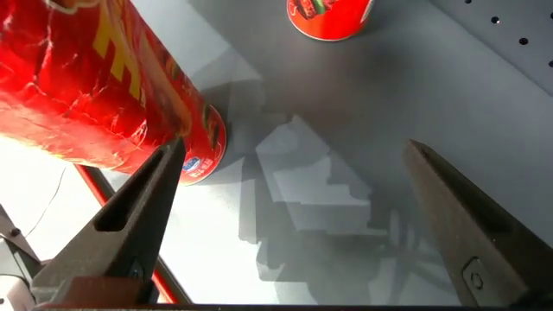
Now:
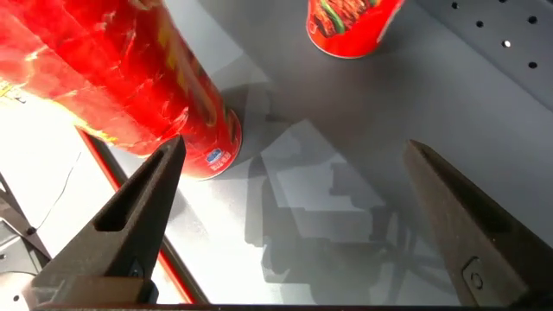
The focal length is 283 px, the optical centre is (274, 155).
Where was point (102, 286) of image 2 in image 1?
on the gripper
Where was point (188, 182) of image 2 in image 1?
hidden
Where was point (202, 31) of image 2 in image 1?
[181, 28]
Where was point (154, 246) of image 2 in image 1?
on the gripper
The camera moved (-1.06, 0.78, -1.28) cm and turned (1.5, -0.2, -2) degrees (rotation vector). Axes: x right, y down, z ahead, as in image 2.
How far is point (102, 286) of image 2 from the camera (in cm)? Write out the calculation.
Same point in image 1: it moves with the camera, so can't triangulate
Depth ≈ 5.9 cm
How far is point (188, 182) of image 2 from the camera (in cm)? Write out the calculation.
Same point in image 1: hidden, so can't triangulate
Depth ≈ 23.3 cm
